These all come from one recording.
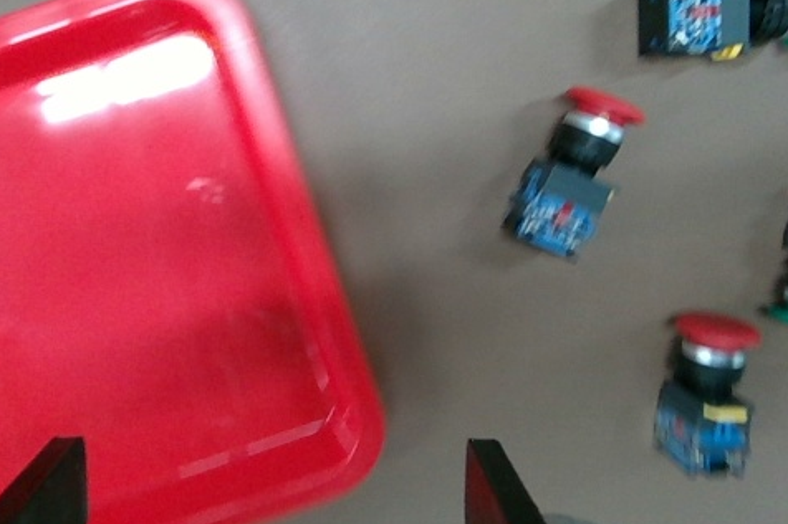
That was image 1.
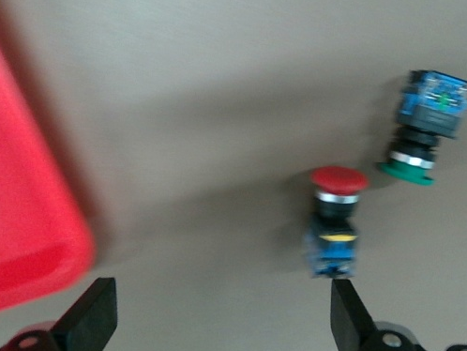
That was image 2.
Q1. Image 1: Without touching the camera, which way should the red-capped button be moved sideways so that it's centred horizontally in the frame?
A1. Left

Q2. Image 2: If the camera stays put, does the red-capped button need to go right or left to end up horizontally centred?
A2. Left

